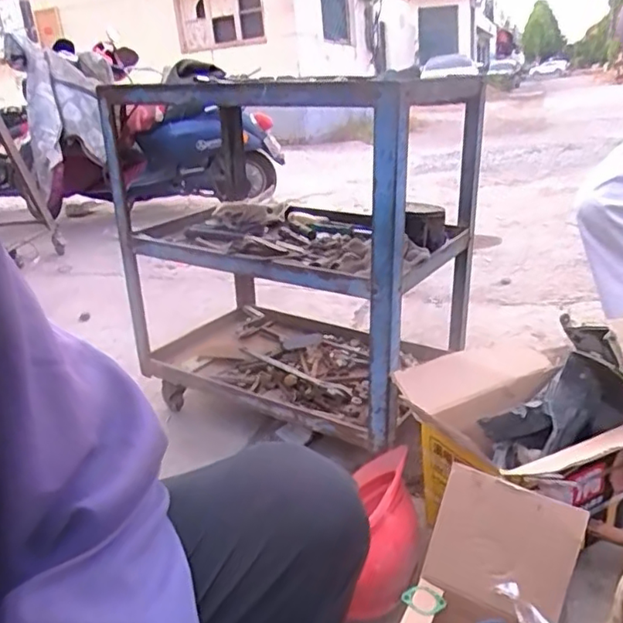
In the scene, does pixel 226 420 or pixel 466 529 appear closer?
pixel 466 529

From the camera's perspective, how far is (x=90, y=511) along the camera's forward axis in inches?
13.29

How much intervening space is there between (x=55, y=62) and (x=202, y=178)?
769mm

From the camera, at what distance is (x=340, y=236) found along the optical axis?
1197mm

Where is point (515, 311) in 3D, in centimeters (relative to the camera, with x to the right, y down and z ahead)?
(59.2, -0.1, 171.6)

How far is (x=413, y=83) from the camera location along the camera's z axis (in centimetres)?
82.1

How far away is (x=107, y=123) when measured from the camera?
3.643 feet

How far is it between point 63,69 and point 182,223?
165.9cm

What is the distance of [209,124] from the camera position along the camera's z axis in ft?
8.59

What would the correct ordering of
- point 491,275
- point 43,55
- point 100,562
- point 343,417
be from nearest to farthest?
1. point 100,562
2. point 343,417
3. point 491,275
4. point 43,55

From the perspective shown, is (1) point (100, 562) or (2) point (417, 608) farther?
(2) point (417, 608)

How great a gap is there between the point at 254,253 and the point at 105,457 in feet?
2.53

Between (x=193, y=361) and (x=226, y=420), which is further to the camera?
(x=193, y=361)

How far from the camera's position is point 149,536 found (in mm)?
389

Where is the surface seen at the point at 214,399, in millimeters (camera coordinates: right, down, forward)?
(-200, 181, 1215)

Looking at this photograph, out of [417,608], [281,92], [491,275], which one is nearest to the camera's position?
[417,608]

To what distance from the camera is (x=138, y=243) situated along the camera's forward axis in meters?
1.18

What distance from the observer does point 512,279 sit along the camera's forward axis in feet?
6.16

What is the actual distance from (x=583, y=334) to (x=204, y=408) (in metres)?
0.73

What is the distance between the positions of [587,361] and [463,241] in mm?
355

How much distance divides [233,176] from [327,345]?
48.0 centimetres

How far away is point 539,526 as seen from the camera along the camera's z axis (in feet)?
2.22

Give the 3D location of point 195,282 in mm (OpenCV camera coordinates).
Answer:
(-413, -103, 2095)
